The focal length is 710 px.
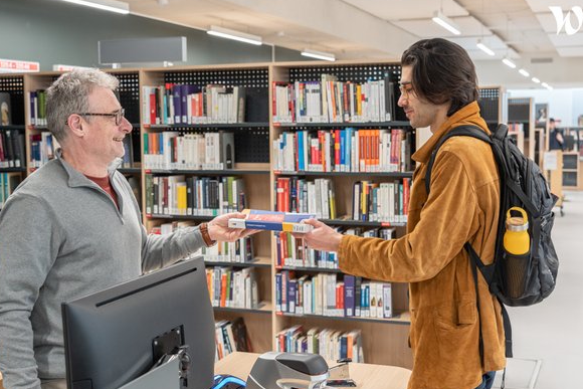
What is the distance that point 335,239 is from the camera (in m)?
2.25

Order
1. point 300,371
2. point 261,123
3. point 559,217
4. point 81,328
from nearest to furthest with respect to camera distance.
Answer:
point 81,328 < point 300,371 < point 261,123 < point 559,217

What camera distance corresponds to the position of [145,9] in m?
10.3

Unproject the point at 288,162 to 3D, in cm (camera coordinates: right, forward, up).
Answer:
(-2, 496, 22)

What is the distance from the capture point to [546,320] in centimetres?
682

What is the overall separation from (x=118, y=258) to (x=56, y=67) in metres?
7.89

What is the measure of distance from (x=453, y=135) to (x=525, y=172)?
0.77 ft

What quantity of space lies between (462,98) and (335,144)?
2783 millimetres

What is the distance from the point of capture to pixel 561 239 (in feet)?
37.2

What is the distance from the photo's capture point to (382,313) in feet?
15.9

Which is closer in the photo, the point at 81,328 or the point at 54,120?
the point at 81,328

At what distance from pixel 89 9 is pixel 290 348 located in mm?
8355

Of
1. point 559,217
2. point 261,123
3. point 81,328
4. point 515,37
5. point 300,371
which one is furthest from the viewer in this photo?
point 515,37

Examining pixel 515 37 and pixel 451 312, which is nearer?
pixel 451 312

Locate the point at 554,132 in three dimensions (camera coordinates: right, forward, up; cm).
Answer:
(621, 1690, 147)

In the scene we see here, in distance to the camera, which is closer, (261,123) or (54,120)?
(54,120)

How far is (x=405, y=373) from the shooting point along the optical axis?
8.59 ft

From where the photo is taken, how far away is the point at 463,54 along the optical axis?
2056 millimetres

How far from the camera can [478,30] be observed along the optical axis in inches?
640

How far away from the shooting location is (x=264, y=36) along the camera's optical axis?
44.2 feet

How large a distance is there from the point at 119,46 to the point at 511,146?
502 cm

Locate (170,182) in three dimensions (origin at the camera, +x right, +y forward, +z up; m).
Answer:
(-0.90, 5.25, 0.09)

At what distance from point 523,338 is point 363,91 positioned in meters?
2.84
